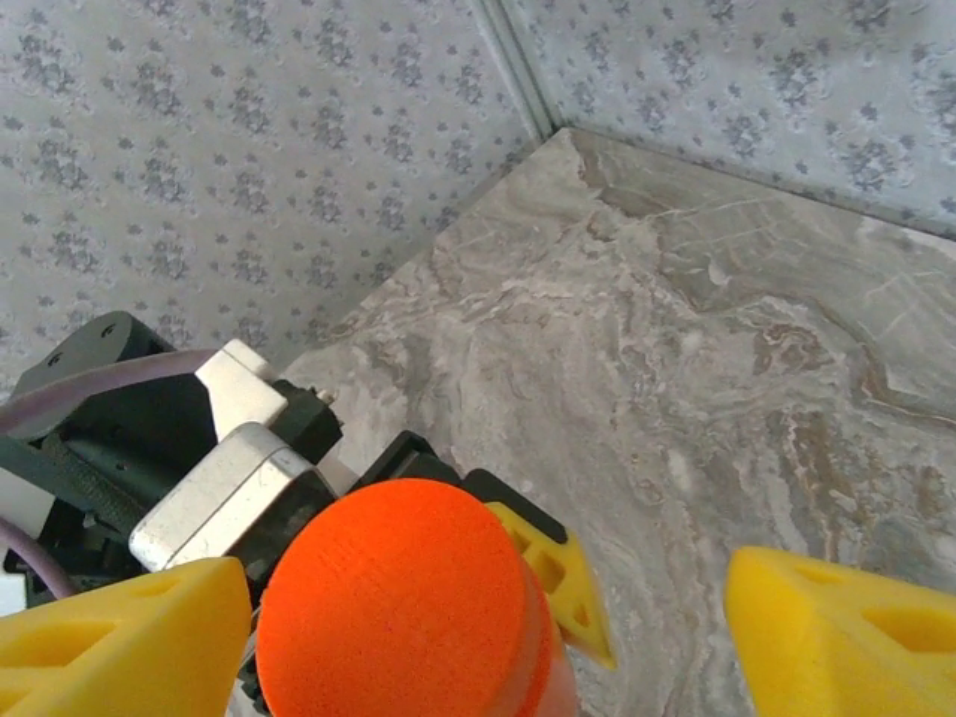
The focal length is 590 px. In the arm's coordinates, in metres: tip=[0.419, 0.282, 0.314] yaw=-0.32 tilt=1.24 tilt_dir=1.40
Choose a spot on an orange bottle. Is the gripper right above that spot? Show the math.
Orange bottle: pixel (404, 605)
Spot straight below the gripper: (497, 589)
Offset right in the picture ≈ -0.014 m
Offset up in the picture ≈ -0.002 m
Picture right, in the arm's axes = (cos(yaw), sin(yaw)) = (cos(-0.32), sin(-0.32)) = (0.949, -0.315)
Picture up, in the arm's axes = (-sin(yaw), cos(yaw)) = (0.315, 0.949)
Move = offset right * picture right + offset up * picture up = -0.014 * (0.949, -0.315) + (-0.002) * (0.315, 0.949) = (-0.014, 0.003) m
New position = tip + move = (0.419, 0.282) + (-0.014, 0.003) = (0.405, 0.285) m
Distance to move = sqrt((-0.014)^2 + 0.003^2) = 0.014 m
Lined up (within 0.02 m)? 0.014 < 0.02, so yes
